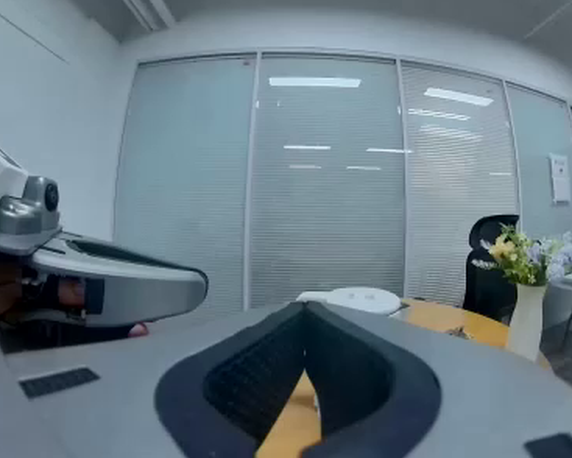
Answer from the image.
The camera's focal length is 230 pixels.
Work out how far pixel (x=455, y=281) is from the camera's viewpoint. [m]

1.471 m, roughly.

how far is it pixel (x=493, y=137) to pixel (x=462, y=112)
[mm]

~354 mm

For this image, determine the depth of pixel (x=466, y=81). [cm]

About 138.3 cm.

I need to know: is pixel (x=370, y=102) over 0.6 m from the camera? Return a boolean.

true

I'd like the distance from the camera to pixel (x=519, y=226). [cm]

140.8 cm from the camera.

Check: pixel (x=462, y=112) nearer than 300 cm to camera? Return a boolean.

true

